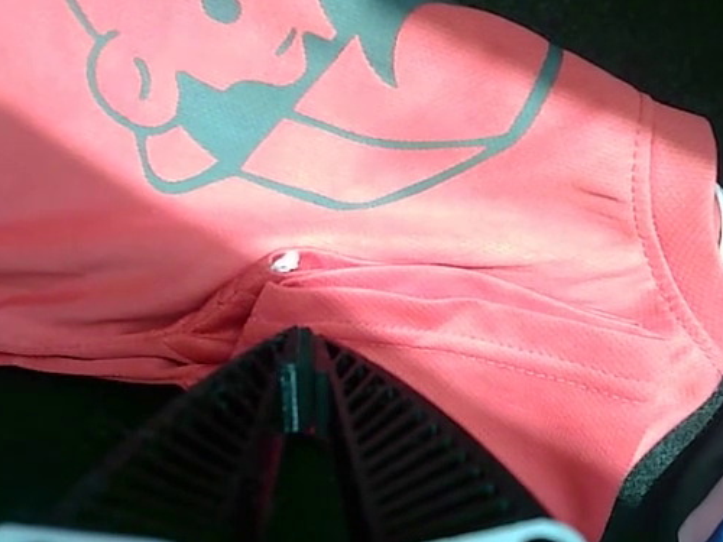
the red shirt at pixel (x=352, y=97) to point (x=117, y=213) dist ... 6.9 cm
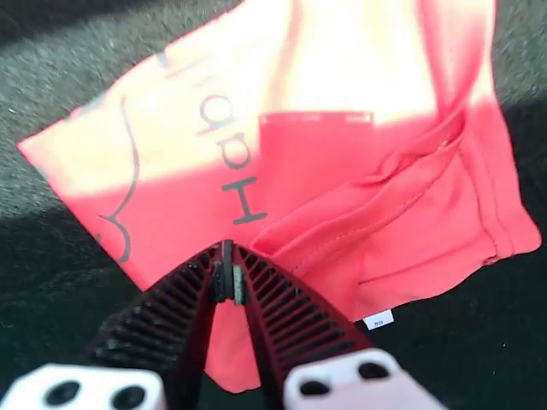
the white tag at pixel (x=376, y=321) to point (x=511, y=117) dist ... 10.9 cm
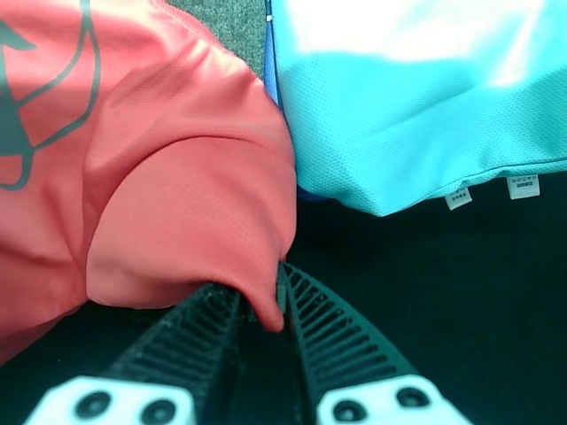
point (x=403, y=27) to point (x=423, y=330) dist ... 18.7 cm
